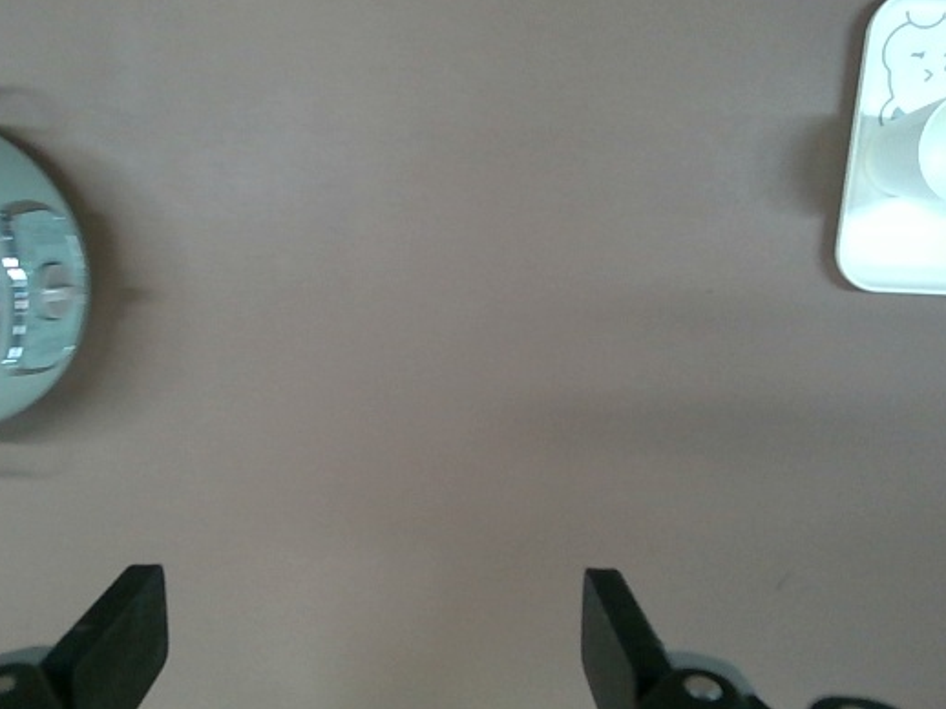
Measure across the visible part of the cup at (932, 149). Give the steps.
True span ≈ 6.6 cm
Endpoints: (932, 105), (932, 200)
Span in pixels = 200 - 105 = 95 px
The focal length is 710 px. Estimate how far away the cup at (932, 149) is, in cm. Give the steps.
Distance from the camera = focal length × true span / span in pixels = 710 × 6.6 / 95 = 49.3 cm
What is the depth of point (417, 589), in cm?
61.2
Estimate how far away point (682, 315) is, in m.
0.564
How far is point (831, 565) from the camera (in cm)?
59.1
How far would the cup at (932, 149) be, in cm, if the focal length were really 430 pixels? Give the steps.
Distance from the camera = focal length × true span / span in pixels = 430 × 6.6 / 95 = 29.9 cm
